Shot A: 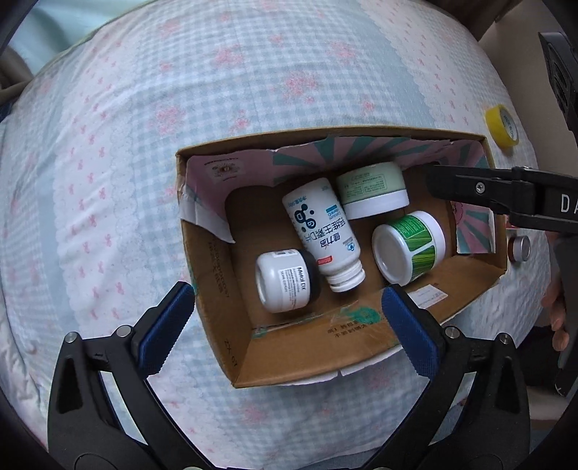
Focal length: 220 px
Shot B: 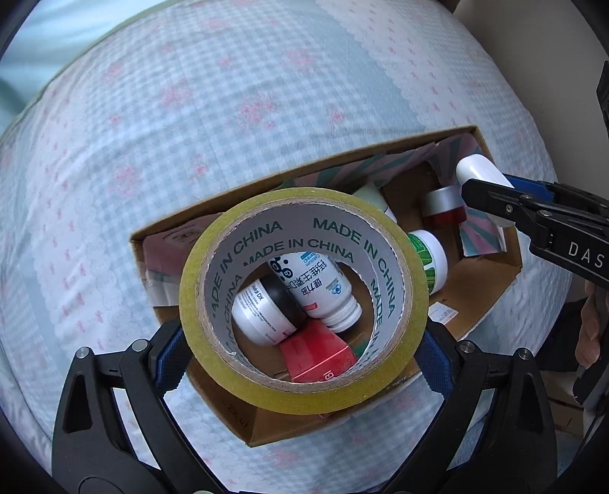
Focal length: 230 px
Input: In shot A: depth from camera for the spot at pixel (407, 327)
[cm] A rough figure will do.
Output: 8 centimeters from the camera.
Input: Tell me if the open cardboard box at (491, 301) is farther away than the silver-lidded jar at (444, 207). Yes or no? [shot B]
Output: no
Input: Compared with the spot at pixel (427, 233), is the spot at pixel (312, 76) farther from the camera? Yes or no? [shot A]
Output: yes
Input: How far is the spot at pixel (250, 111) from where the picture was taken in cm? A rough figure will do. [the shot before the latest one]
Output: 23 centimeters.
